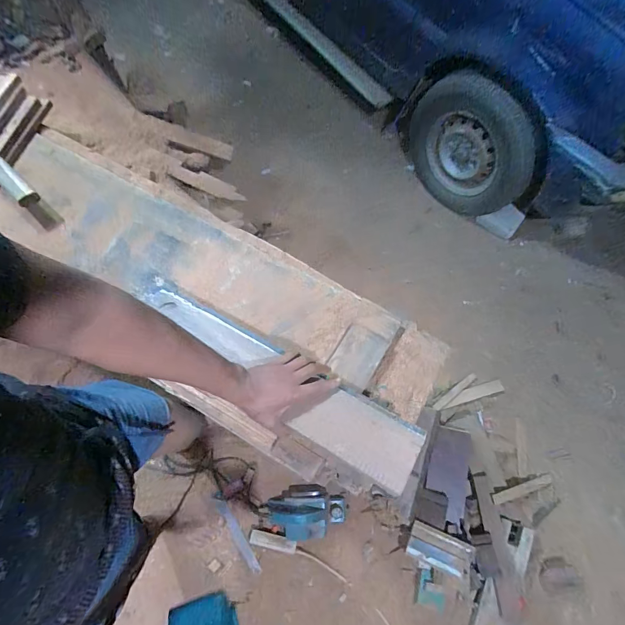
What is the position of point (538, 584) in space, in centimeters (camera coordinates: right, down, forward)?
(81.3, 98.2, 121.3)

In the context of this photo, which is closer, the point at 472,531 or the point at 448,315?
the point at 472,531

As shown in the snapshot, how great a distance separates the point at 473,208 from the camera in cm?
176.1

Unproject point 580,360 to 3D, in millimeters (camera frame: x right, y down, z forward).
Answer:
(1310, 239, 1722)

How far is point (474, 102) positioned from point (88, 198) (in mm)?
1372

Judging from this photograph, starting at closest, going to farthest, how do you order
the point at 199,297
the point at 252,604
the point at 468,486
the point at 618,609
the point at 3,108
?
1. the point at 199,297
2. the point at 3,108
3. the point at 252,604
4. the point at 468,486
5. the point at 618,609

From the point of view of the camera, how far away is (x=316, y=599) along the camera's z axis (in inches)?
46.00

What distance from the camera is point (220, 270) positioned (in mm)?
838

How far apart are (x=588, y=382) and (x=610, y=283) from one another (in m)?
0.506

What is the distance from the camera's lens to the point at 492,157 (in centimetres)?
155.2

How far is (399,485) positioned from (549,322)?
5.342 feet

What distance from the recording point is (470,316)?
6.073 ft

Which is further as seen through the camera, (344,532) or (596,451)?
(596,451)

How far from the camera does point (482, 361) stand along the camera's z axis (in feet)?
5.404

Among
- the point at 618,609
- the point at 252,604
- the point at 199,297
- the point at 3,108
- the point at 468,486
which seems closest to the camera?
the point at 199,297

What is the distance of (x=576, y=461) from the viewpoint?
168.3cm

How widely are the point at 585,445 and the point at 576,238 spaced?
1012 mm

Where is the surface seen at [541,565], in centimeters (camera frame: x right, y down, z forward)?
(83.1, 92.2, 123.0)

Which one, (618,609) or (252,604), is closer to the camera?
(252,604)

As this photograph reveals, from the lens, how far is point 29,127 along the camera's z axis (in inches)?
40.23

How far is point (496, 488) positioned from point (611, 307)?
3.699 feet

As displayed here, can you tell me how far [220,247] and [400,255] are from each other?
1274mm

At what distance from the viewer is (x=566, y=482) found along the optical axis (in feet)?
5.516
